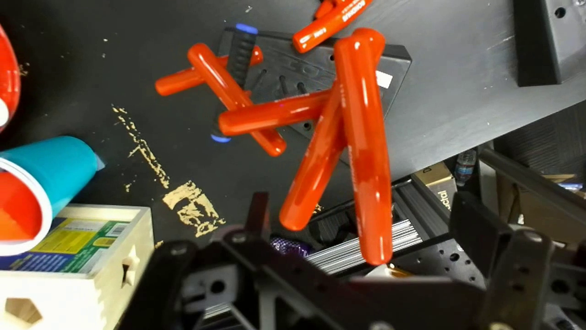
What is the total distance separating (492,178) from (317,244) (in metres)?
1.003

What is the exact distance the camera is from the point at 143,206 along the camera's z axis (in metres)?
0.440

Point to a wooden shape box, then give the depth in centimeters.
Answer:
[123, 261], 37.7 centimeters

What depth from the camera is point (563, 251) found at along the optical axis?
115 millimetres

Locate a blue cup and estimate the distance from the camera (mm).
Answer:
[64, 169], 346 mm

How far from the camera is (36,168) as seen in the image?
311 millimetres

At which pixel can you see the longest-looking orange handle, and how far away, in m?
[366, 160], 0.151 m

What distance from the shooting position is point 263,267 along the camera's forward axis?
0.093 m

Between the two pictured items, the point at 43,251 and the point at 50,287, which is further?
the point at 43,251

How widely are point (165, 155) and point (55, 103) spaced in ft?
0.443

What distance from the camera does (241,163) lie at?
1.399ft

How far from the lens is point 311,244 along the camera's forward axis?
0.470 meters

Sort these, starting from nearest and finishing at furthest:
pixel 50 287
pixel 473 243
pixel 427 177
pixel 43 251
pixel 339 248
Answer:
pixel 473 243 → pixel 50 287 → pixel 43 251 → pixel 339 248 → pixel 427 177

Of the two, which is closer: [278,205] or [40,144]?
[40,144]

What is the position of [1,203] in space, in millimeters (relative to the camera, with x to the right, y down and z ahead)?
(-251, 32, 287)

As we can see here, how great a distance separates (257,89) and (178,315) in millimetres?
321

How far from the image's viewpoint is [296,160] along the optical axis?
0.427 metres

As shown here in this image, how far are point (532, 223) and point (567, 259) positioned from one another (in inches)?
45.09

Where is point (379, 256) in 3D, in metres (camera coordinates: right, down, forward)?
(0.041, 0.044, 0.162)

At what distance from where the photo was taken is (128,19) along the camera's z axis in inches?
14.32

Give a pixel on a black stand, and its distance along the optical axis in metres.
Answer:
(389, 57), 0.356 metres
